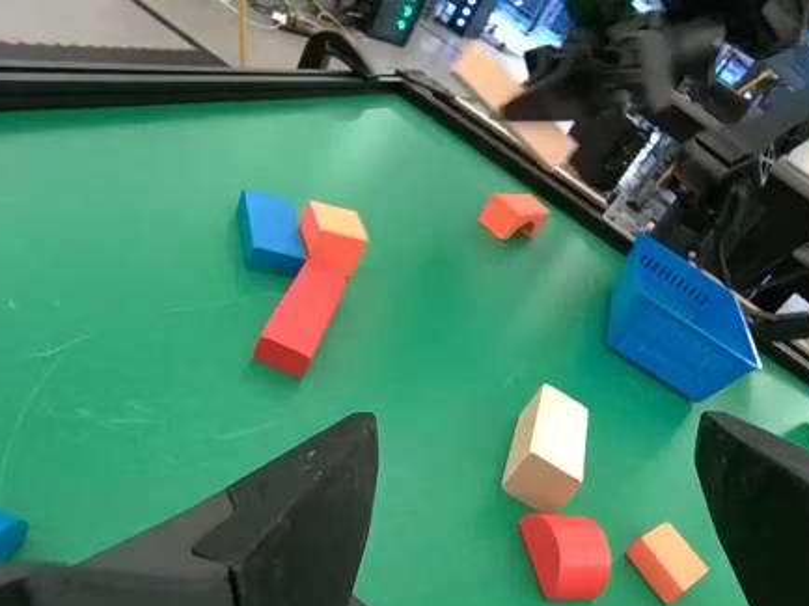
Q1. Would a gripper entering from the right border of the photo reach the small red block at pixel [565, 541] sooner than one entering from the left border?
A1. yes

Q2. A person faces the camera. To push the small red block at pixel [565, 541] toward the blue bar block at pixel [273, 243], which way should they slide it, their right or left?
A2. right

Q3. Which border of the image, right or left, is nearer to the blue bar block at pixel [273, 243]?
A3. left

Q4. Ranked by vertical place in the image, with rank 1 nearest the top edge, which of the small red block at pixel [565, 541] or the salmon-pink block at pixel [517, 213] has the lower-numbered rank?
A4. the salmon-pink block

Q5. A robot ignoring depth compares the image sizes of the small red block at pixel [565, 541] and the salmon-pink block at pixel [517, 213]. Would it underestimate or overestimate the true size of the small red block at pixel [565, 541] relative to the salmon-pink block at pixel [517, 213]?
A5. overestimate

